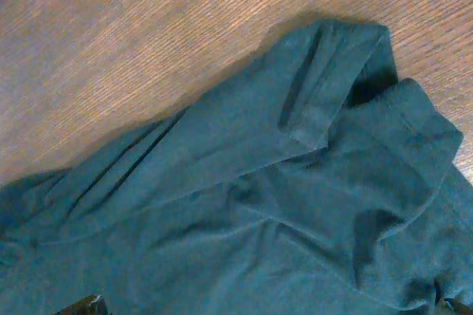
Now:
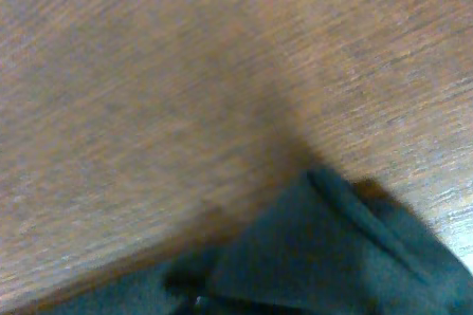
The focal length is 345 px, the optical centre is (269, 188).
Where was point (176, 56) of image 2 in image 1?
[277, 31]
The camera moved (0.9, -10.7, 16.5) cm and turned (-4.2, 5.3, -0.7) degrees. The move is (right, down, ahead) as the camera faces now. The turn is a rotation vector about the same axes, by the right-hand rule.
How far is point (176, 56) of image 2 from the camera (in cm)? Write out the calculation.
Match in image 1: (277, 31)
Lens distortion: small
Corrected for the turn = (277, 31) rotated by (4.2, -5.3, 0.7) degrees = (247, -1)
Parallax in x = 247 − 176 = 71 px
Pixels from centre = 247 − 269 = -22 px
Depth = (focal length × move right − pixels from centre × move ahead) / parallax = (345 × 0.9 − (-22) × 16.5) / 71 = (310.5 − (-363)) / 71 = 673.5 / 71 = 9.5 cm
